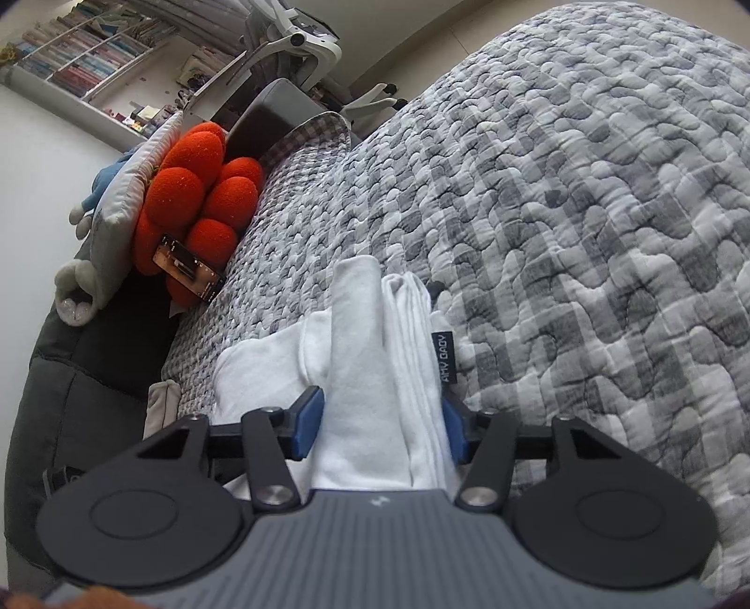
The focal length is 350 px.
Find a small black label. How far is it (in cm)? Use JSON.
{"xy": [441, 339], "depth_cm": 15.4}
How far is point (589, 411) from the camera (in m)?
0.106
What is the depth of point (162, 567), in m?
0.035
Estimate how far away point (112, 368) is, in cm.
68.8
